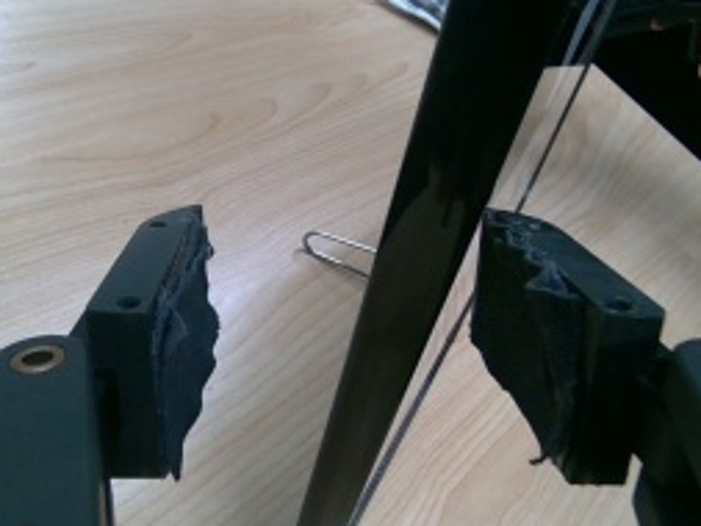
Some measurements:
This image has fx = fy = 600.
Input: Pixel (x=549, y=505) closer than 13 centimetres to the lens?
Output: No.
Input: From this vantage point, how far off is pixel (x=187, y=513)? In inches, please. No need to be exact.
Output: ~8 inches.
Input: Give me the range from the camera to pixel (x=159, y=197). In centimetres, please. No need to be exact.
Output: ~27 centimetres.
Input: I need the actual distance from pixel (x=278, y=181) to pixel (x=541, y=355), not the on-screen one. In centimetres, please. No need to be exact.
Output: ~24 centimetres.
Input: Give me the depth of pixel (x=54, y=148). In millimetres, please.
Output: ~256 millimetres.
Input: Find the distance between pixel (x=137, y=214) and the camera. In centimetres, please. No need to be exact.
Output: ~26 centimetres.
